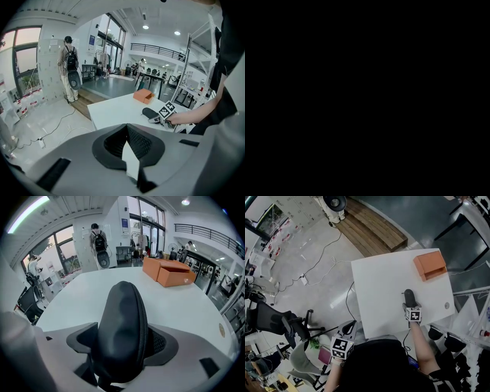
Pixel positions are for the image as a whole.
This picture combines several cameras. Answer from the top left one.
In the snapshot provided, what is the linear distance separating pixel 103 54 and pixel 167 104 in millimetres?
3747

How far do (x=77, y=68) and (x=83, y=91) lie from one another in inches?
33.30

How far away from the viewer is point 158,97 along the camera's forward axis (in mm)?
1569

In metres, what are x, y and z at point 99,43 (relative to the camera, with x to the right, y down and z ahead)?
(-1.354, -3.187, 2.627)

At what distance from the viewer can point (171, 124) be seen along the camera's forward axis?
29.4cm

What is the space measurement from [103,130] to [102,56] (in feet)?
12.478

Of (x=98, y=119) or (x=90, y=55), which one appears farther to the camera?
(x=90, y=55)

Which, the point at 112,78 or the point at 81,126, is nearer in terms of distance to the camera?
the point at 81,126

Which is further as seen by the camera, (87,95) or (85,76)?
(85,76)

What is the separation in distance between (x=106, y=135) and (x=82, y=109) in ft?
5.221

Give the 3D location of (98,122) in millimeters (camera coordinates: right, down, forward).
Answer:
(-151, 160, 358)

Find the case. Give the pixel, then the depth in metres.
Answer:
(149, 111), 0.442 metres

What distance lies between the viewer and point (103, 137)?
2.49 inches

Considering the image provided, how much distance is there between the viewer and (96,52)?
2.477m

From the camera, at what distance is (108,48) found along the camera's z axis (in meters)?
3.256

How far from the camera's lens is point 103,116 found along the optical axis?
0.409 meters

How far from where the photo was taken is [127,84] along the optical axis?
9.567ft

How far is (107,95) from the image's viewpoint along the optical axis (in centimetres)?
171.5
